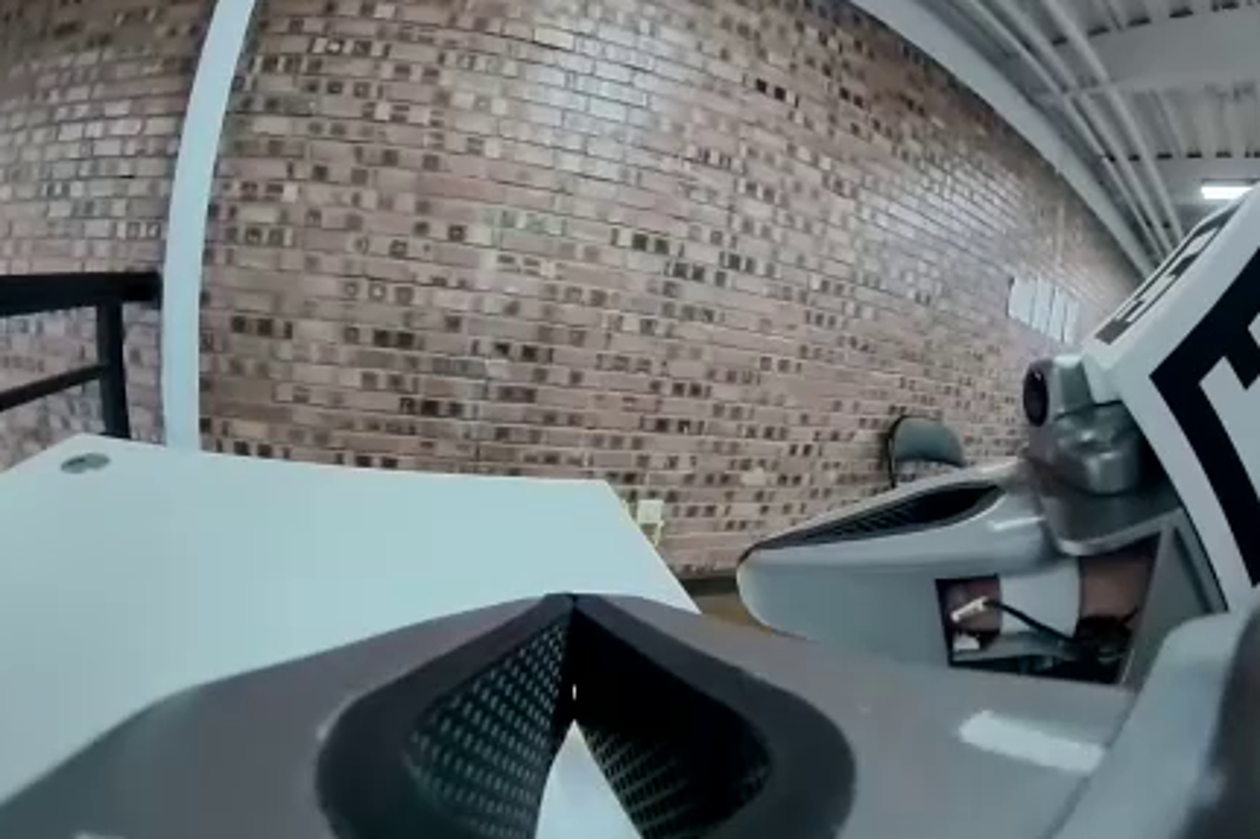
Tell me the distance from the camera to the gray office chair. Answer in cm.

That's 152.5 cm.

